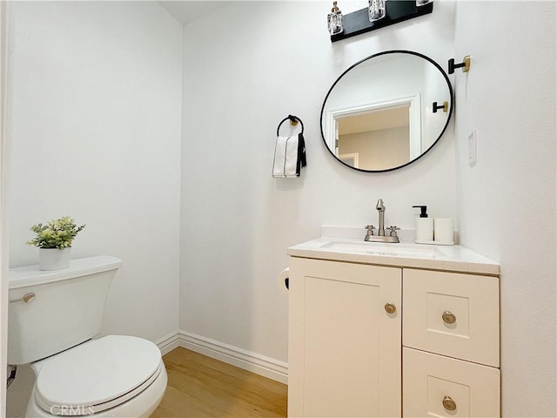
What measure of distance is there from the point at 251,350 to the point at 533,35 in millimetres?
1883

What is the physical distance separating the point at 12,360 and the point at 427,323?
1.53 metres

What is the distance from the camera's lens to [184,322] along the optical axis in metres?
2.02

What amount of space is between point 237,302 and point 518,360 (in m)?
1.48

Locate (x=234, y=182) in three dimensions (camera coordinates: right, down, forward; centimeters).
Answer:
(-31, -18, 183)

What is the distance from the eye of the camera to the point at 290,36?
1.66 m

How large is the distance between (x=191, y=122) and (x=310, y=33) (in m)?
1.05

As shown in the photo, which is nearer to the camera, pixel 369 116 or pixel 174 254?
pixel 369 116

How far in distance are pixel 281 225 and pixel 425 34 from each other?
1.26 meters

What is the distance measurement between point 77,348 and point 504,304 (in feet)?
5.14

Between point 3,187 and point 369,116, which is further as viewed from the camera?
point 369,116

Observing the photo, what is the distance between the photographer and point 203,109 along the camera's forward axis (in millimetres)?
1977

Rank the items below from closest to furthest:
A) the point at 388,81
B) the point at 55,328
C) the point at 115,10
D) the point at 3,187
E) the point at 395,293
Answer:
the point at 3,187
the point at 395,293
the point at 55,328
the point at 388,81
the point at 115,10

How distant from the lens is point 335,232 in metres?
1.47

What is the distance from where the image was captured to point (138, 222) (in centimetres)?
176

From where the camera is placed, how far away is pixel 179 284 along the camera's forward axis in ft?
6.73

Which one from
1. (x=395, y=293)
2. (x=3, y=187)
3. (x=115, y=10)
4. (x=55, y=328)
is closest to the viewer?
(x=3, y=187)

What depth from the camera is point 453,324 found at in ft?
2.58

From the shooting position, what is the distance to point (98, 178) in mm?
1536

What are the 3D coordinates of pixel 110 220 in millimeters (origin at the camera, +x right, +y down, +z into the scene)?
(-1018, 71, 1596)

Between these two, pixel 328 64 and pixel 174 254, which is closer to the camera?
pixel 328 64

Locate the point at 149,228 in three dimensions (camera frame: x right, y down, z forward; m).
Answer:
(-0.90, 0.14, 1.83)

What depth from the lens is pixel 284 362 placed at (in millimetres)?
1600
